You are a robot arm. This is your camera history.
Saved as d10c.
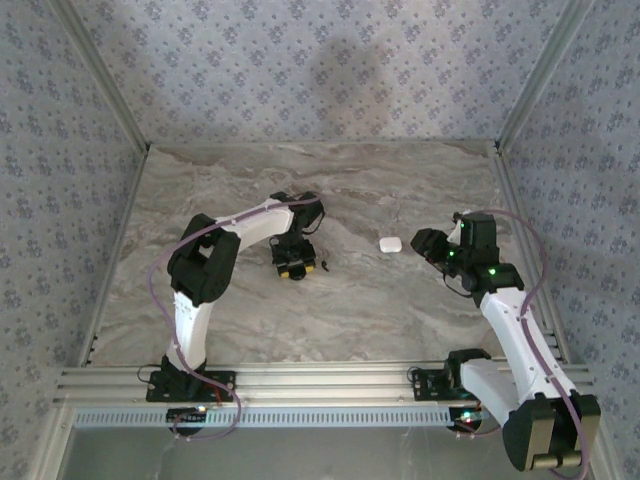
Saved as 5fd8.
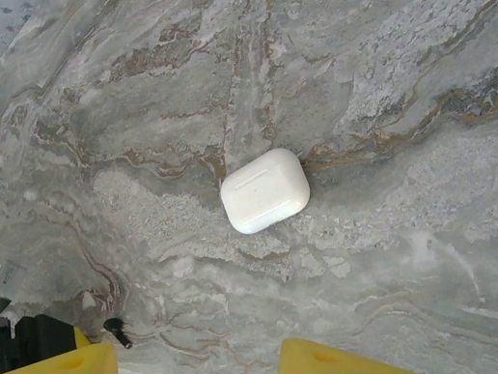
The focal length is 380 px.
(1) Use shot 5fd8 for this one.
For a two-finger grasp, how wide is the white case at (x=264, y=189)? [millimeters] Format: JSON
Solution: {"value_mm": 59}
